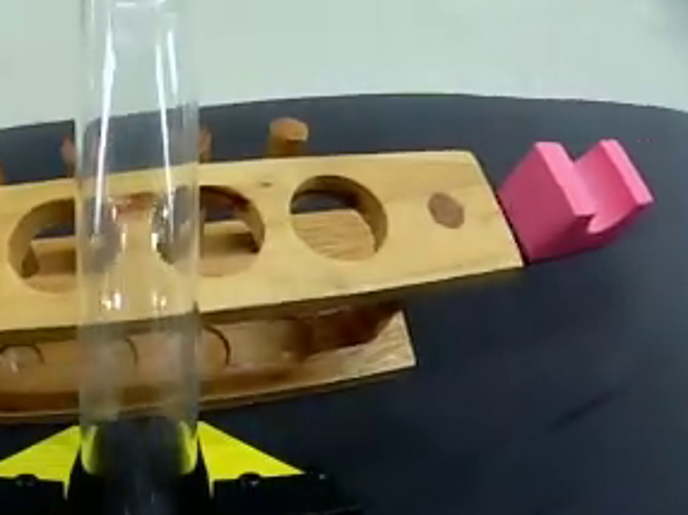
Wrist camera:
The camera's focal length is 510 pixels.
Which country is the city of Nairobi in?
Nairobi is in Kenya.
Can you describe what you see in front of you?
I see a wooden rack with round holes lying on a dark surface, with a pink notched block beside its right end. A clear tube stands upright in the foreground, with yellow and black parts at its base. The background behind the dark surface is pale.
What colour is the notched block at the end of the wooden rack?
The notched block is pink.
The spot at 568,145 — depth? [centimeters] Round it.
The spot at 568,145 sits about 31 cm away.
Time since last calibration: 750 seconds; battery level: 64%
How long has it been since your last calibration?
It has been 750 seconds since my last calibration.
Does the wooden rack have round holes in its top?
Yes, the top of the wooden rack has round holes in it.
